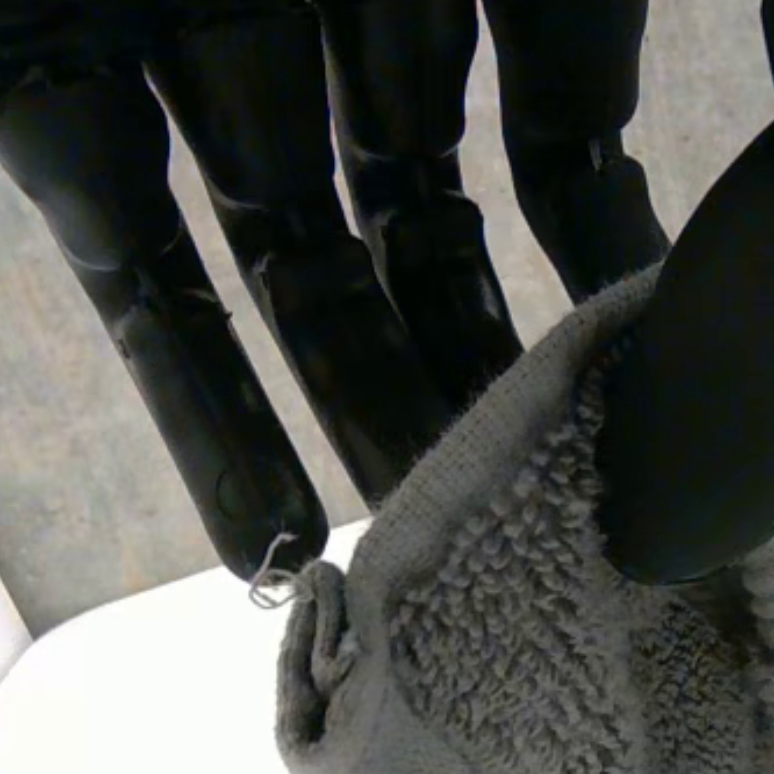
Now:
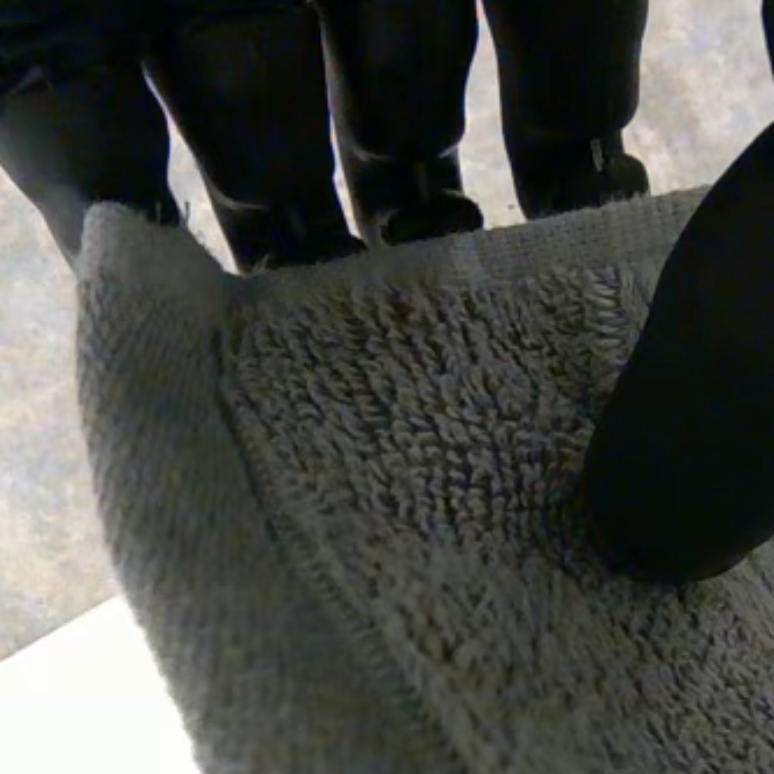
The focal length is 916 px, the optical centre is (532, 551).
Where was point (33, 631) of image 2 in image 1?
[172, 572]
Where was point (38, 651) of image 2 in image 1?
[176, 589]
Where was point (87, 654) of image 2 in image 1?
[219, 598]
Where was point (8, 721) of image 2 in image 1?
[159, 635]
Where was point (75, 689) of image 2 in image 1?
[213, 622]
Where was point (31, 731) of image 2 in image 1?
[180, 644]
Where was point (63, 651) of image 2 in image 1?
[199, 593]
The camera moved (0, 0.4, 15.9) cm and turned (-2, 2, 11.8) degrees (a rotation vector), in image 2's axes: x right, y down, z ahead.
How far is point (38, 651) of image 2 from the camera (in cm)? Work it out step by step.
Same point in image 1: (176, 589)
Lens distortion: small
Corrected for the turn = (176, 589) rotated by (2, -2, -11.8) degrees = (152, 634)
Shift in x = 152 − 38 = 114 px
Pixels from centre = 152 − 532 = -380 px
Depth = (focal length × move right − pixels from centre × move ahead) / shift = (916 × 0 − (-380) × 15.9) / 114 = (0 − (-6042)) / 114 = 6042 / 114 = 53.0 cm
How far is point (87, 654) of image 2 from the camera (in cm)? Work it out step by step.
Same point in image 1: (219, 598)
Lens distortion: small
Corrected for the turn = (219, 598) rotated by (2, -2, -11.8) degrees = (197, 634)
Shift in x = 197 − 87 = 110 px
Pixels from centre = 197 − 532 = -335 px
Depth = (focal length × move right − pixels from centre × move ahead) / shift = (916 × 0 − (-335) × 15.9) / 110 = (0 − (-5326.5)) / 110 = 5326.5 / 110 = 48.4 cm
